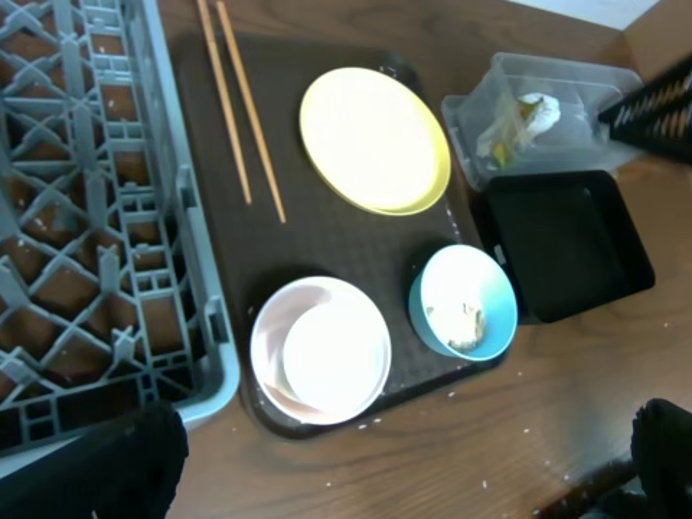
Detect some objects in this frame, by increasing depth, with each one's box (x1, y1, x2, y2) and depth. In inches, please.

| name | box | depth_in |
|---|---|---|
| white round lid | [283, 301, 388, 412] | 16.0 |
| black tray | [174, 35, 503, 440] | 16.7 |
| light blue cup | [408, 245, 518, 362] | 20.1 |
| yellow plate | [300, 68, 451, 216] | 20.9 |
| crumpled plastic wrapper | [476, 92, 561, 170] | 22.4 |
| black tray | [474, 172, 655, 323] | 25.6 |

